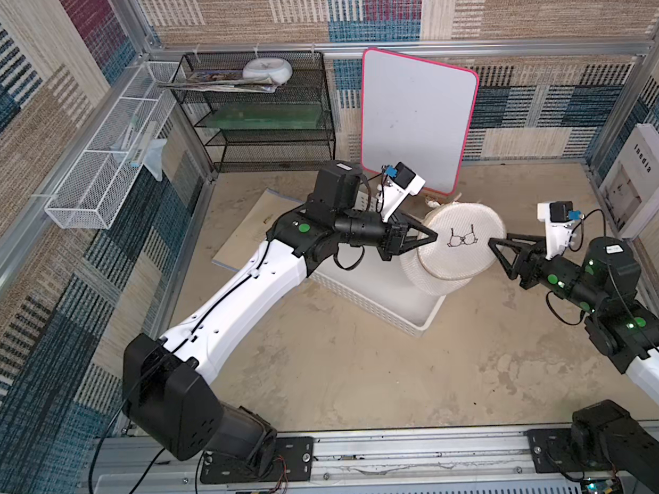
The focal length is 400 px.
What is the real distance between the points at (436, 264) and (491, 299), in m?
0.31
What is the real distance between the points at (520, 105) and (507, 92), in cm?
6.2
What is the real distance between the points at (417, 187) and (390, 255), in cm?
11.5
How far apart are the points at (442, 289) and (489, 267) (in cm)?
10.2
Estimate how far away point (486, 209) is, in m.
0.70
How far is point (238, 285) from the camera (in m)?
0.48
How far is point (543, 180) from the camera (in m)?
1.21
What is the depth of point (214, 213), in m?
1.13
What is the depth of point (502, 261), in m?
0.69
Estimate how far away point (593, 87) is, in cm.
107.3
